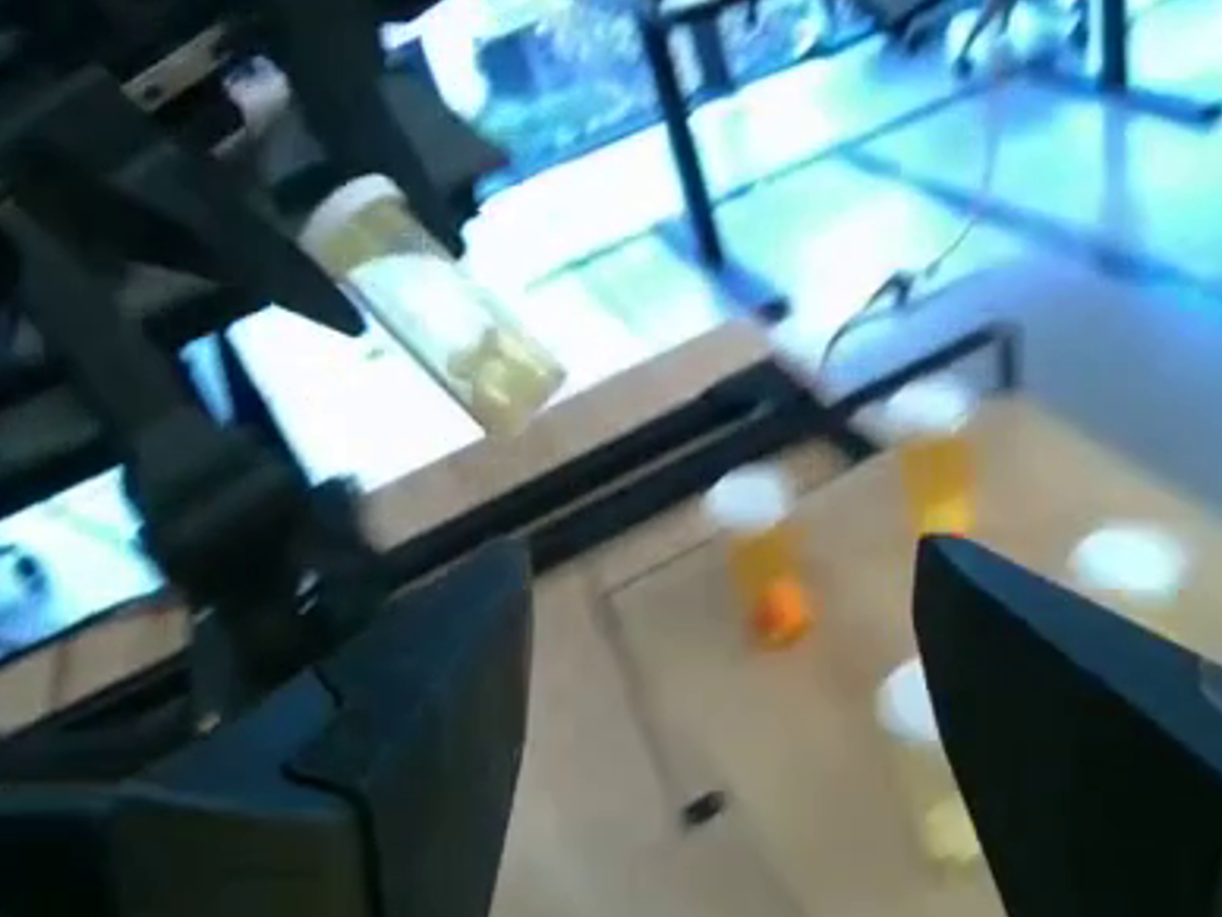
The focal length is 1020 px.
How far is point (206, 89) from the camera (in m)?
0.24
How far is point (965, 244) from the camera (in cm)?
257.5
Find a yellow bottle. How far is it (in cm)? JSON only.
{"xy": [927, 411], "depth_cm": 34.7}
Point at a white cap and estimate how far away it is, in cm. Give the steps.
Position in the image: (744, 505)
Edge pixels: (707, 497), (792, 497)
Apparent size = 792 - 707 = 85 px
True size: about 2.8 cm
Depth = focal length * true size / apparent size = 1020 * 2.8 / 85 = 33.6 cm
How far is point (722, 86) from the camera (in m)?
3.77
